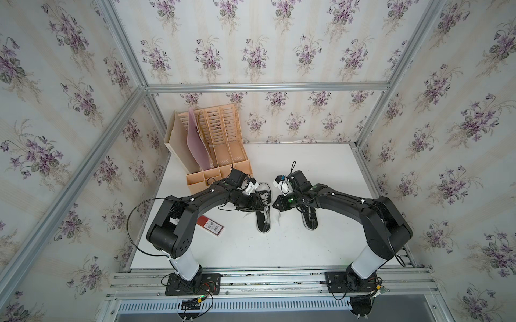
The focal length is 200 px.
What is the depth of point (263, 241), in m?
0.856
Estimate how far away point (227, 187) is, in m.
0.685
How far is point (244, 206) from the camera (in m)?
0.801
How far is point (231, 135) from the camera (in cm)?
119.1
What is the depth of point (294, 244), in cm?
84.8
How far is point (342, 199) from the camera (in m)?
0.571
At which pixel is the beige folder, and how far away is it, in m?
(175, 139), 0.877 m
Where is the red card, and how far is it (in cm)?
(205, 222), 88.9 cm
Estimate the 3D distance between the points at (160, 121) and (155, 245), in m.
0.799
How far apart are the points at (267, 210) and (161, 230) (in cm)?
48.8
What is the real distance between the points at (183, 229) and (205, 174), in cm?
53.6
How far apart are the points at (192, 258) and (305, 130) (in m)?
0.921
